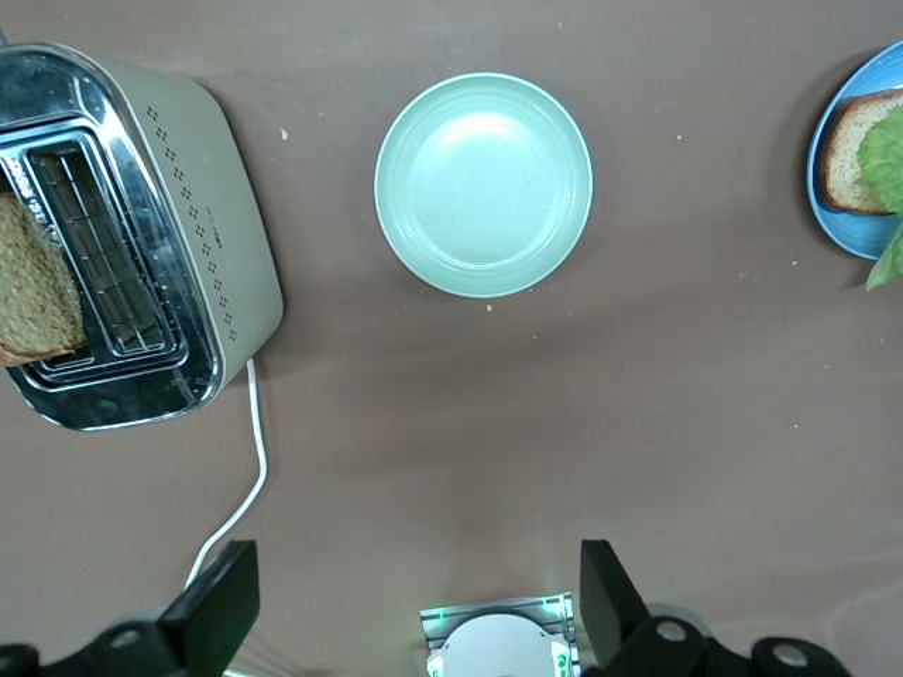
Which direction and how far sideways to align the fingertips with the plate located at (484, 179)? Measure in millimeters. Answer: Roughly 36 mm to the right for the plate located at (484, 179).
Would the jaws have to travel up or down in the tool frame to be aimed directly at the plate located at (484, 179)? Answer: In the gripper frame, the vertical direction toward the plate located at (484, 179) is up.
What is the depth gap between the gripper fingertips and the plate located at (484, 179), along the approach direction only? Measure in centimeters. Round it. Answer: Roughly 37 cm ahead of the tips.
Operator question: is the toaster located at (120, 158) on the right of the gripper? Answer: Nope
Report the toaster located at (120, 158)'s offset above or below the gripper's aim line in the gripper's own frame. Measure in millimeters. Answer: The gripper's vertical error to the toaster located at (120, 158), expressed in its own frame, is 161 mm up.
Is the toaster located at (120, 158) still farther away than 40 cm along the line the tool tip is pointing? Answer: Nope
